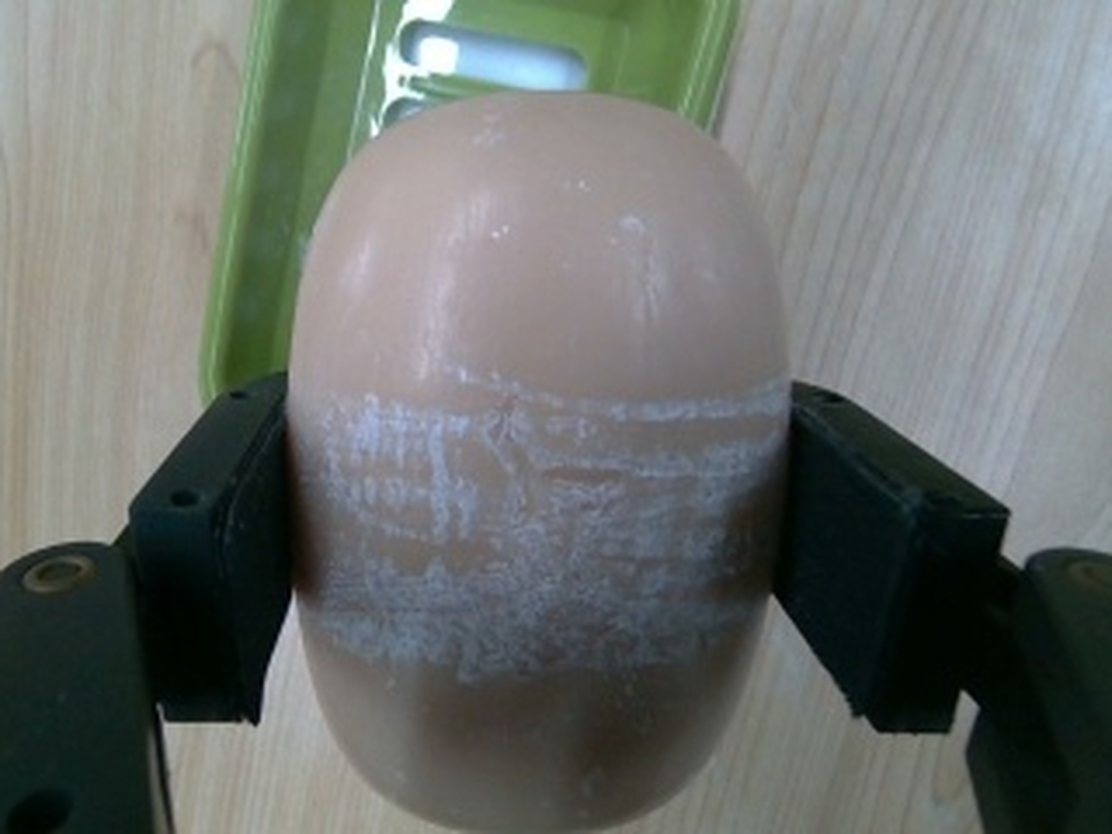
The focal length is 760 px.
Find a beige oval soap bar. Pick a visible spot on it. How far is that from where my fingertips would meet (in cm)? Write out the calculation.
Where the fingertips would meet: at (515, 430), depth: about 11.2 cm
Beige oval soap bar: at (543, 387), depth: about 6.4 cm
Forward = object depth - fingertip depth = 6.4 - 11.2 = -4.8 cm
Right of the fingertips: about -0.2 cm
Down from the fingertips: about -0.5 cm
Distance = sqrt(forward^2 + right^2 + down^2) = sqrt((-4.8)^2 + (-0.2)^2 + (-0.5)^2) = 4.8 cm
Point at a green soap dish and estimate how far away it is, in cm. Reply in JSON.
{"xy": [359, 60], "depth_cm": 16.6}
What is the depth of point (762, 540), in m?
0.077
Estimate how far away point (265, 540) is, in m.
0.075
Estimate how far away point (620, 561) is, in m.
0.069
